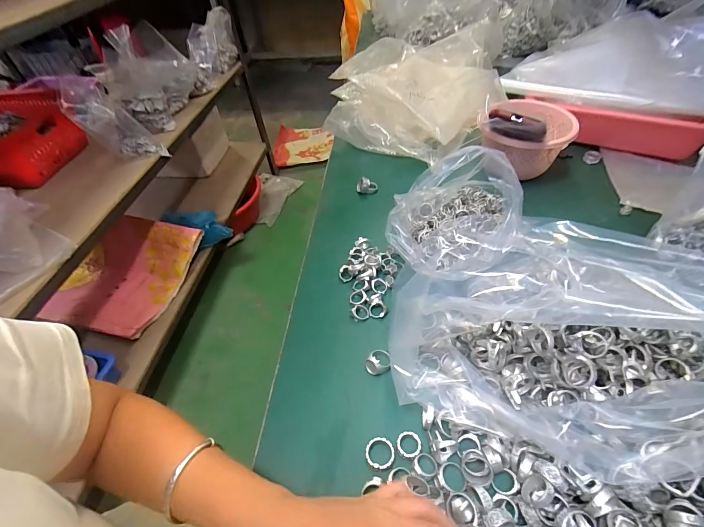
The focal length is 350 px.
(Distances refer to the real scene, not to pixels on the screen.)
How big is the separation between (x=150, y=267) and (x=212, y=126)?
2.471 ft

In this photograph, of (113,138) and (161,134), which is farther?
(161,134)

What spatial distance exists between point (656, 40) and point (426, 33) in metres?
0.516

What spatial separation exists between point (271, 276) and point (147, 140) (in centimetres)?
64.0

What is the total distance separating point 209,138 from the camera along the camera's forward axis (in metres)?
1.579

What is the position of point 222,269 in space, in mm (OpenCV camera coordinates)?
(-543, 26, 1471)

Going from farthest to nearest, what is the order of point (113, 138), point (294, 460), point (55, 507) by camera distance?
point (113, 138), point (294, 460), point (55, 507)

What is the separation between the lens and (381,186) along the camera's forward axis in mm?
613

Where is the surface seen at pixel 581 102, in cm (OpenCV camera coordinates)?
(38.0, -26.7, 58.0)

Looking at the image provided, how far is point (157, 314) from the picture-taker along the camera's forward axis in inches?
43.27

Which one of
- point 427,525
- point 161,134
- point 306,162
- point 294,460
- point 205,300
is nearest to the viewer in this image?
point 427,525

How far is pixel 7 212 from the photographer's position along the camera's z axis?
2.666ft

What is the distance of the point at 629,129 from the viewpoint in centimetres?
55.7

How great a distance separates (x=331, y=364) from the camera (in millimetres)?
397

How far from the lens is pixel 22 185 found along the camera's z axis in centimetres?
90.1

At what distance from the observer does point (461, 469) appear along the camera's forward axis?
315mm

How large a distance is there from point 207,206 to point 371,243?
1.188 metres

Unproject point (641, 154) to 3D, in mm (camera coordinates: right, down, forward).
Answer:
(474, -179, 575)

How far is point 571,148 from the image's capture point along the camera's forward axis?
25.16 inches

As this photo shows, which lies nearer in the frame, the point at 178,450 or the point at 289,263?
the point at 178,450

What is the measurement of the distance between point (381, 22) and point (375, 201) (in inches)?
31.73

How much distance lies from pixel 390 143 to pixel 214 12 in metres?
1.102

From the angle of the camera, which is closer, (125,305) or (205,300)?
(125,305)
